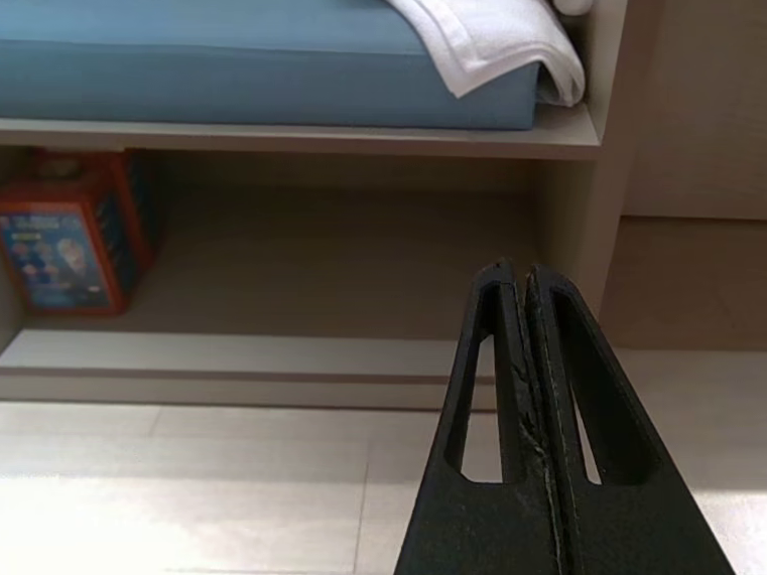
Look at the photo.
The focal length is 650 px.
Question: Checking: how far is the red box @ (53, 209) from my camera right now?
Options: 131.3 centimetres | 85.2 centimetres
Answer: 85.2 centimetres

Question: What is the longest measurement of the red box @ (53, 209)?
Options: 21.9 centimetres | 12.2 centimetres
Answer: 21.9 centimetres

